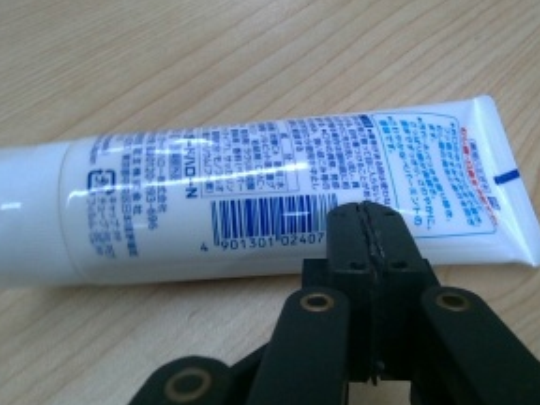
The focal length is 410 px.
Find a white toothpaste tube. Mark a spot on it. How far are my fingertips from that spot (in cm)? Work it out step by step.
Where the fingertips would meet: pixel (351, 241), depth: about 11.4 cm
White toothpaste tube: pixel (199, 203), depth: about 10.8 cm
Forward = object depth - fingertip depth = 10.8 - 11.4 = -0.6 cm
Right of the fingertips: about -4.1 cm
Down from the fingertips: about -1.0 cm
Total distance = sqrt(forward^2 + right^2 + down^2) = sqrt((-0.6)^2 + (-4.1)^2 + (-1.0)^2) = 4.3 cm
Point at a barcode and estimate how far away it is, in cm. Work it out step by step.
Pixel: (274, 216)
Edges: (273, 197), (276, 237)
Span in the image = sqrt((276 - 273)^2 + (237 - 197)^2) = 40 px
Real span: about 1.1 cm
Depth = focal length * real span / span in the image = 410 * 1.1 / 40 = 11.3 cm
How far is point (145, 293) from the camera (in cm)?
12.4
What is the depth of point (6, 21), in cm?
16.4
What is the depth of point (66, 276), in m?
0.110
